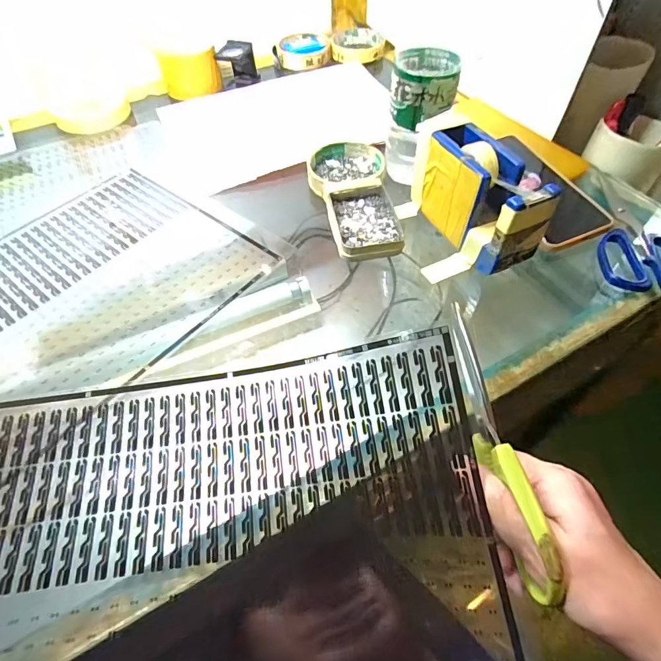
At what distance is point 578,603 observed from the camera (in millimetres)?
203

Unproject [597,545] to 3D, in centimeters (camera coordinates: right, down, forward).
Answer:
(13.1, 10.6, 20.6)

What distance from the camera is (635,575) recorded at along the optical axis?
0.203 m

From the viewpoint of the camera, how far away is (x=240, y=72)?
0.610m

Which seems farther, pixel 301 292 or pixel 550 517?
pixel 301 292

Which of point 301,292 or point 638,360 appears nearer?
point 301,292

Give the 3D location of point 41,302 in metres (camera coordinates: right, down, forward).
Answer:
(-0.253, -0.025, 0.366)

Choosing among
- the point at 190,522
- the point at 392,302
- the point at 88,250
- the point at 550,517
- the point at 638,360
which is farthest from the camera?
the point at 638,360

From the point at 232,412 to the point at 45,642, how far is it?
0.172m

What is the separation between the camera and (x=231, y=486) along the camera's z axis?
0.325 metres

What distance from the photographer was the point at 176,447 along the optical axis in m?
0.338

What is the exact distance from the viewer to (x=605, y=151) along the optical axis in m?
0.463

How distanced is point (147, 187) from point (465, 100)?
42.4 centimetres

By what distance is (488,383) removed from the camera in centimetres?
32.1

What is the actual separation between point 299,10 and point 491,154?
54.2 cm

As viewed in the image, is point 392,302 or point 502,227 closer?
point 502,227

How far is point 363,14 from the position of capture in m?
0.689

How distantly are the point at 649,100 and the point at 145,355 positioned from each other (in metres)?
0.614

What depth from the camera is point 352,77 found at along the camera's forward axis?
1.980 ft

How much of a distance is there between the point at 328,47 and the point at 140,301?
513mm

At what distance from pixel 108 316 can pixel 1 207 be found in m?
0.225

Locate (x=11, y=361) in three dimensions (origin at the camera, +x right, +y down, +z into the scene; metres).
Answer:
(-0.252, 0.024, 0.330)

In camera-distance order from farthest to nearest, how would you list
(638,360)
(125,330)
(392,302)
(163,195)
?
(638,360) > (392,302) > (163,195) > (125,330)
